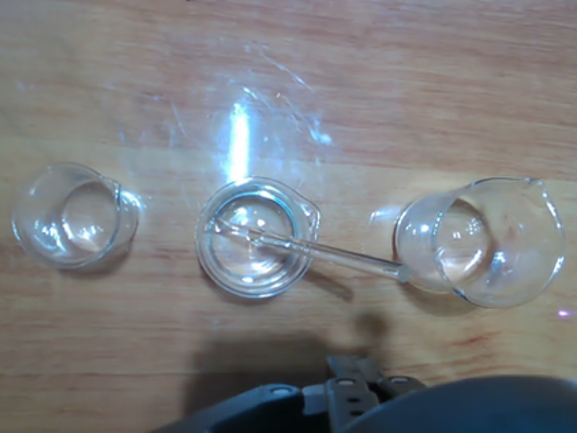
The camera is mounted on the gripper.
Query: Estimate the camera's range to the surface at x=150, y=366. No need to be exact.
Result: 50 centimeters.
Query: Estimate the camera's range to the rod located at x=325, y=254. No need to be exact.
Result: 51 centimeters.
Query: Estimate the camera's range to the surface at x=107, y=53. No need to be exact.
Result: 50 centimeters.
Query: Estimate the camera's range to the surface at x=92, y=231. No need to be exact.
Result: 50 centimeters.
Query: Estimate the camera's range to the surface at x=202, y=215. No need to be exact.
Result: 49 centimeters.
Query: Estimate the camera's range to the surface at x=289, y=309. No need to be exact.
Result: 51 centimeters.
